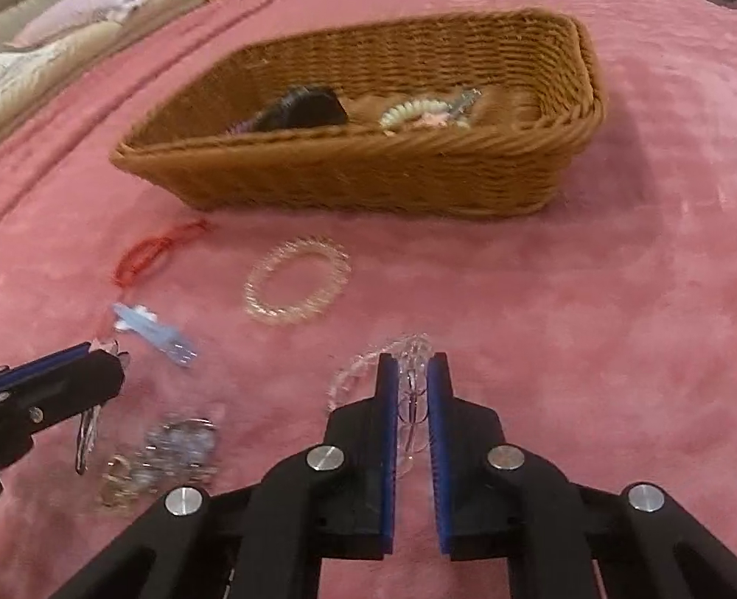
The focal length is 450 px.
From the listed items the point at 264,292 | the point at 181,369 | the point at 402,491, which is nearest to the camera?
the point at 402,491

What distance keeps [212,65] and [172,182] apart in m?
0.141

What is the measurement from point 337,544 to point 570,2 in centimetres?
63.4

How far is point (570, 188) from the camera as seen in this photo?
216mm

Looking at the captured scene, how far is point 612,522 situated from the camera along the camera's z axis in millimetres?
65

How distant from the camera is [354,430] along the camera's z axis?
92mm

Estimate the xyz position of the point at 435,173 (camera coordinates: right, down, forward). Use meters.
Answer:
(0.029, -0.055, 0.191)

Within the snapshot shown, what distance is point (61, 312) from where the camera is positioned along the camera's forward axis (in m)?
0.253

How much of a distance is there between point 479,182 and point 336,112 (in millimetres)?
105

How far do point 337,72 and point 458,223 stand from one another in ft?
0.635

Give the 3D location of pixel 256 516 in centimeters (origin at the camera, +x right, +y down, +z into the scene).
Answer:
(-1.9, 3.6, 6.8)

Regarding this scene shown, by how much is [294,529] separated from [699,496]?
125 mm

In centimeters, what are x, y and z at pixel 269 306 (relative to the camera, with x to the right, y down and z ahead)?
(-4.6, 0.4, 21.0)

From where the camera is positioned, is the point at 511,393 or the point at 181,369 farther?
the point at 181,369

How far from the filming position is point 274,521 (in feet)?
0.219

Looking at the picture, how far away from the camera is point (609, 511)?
6.8 cm

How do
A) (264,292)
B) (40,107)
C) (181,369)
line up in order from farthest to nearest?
(40,107) → (264,292) → (181,369)

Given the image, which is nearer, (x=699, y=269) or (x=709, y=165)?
(x=699, y=269)

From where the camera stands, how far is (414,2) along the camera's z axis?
56.9 cm

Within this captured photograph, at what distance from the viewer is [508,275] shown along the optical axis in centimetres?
18.9

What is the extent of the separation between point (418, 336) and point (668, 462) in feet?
0.347

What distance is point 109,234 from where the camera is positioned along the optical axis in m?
0.303

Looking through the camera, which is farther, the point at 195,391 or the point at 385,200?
the point at 385,200
